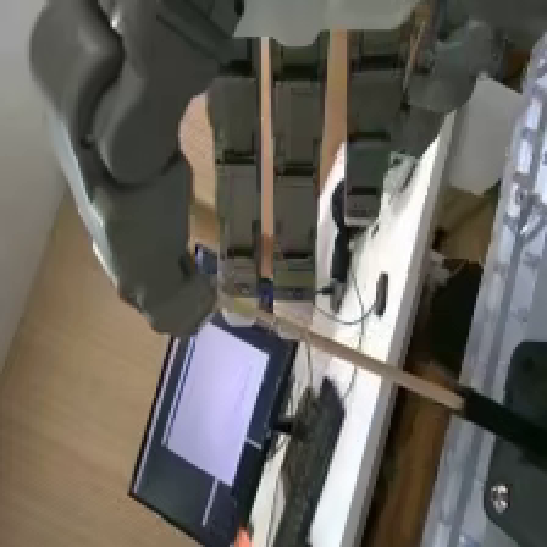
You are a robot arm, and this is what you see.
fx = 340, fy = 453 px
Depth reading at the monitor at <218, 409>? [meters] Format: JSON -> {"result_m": 0.86}
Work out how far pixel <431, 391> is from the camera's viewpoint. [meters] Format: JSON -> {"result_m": 0.15}
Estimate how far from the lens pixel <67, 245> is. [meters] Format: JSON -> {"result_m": 2.55}
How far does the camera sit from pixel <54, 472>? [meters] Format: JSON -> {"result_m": 2.39}
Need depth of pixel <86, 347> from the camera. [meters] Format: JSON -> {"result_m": 2.49}
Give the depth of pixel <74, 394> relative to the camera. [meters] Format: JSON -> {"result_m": 2.45}
